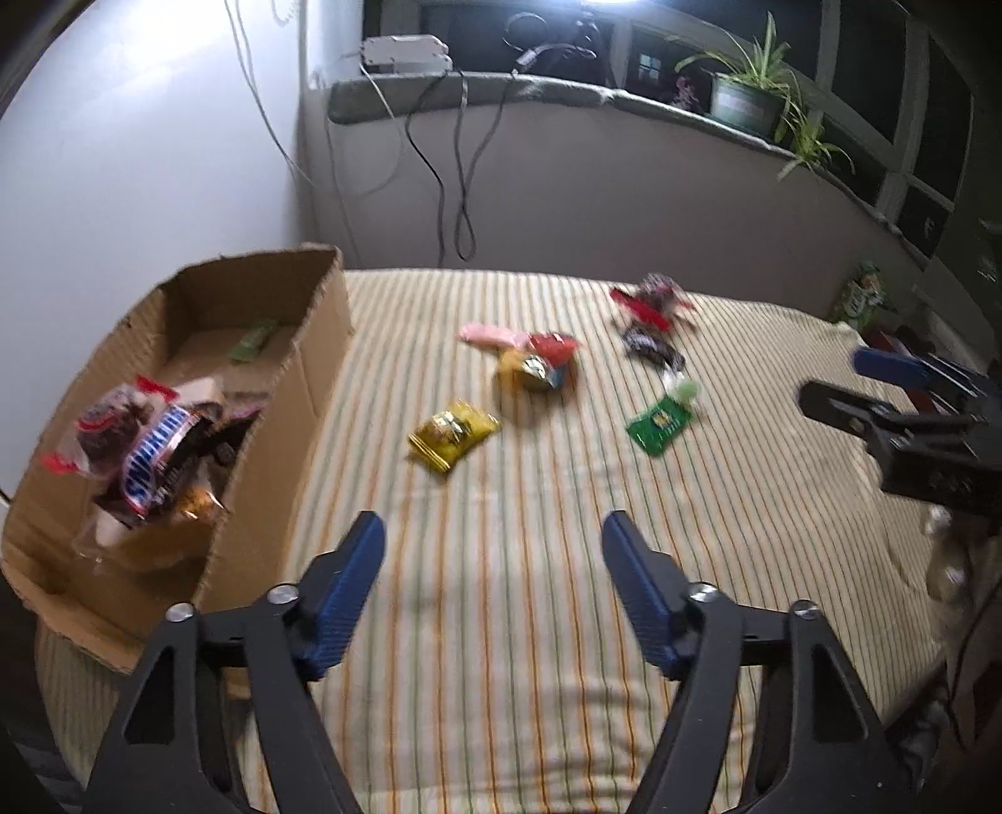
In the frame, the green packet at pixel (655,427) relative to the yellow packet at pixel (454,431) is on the right.
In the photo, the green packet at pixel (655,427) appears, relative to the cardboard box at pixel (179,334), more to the right.
